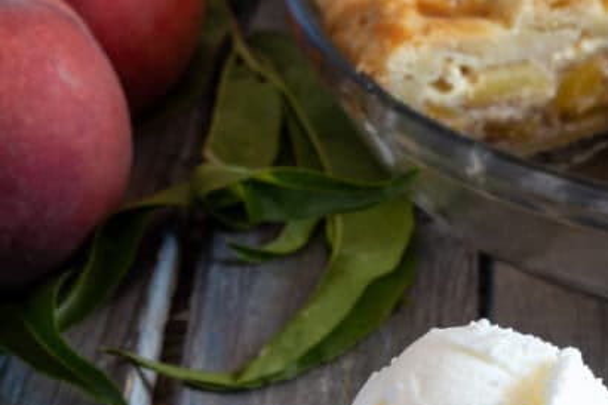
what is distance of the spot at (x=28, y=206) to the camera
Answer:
23.2 in.
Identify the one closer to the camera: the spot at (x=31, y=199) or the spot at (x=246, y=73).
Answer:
The spot at (x=31, y=199).
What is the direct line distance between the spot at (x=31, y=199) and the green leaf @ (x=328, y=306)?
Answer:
2.7 in.
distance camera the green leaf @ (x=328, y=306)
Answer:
23.1 in.
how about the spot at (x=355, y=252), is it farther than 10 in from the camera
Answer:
Yes.
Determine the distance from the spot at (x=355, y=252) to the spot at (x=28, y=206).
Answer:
2.9 in.
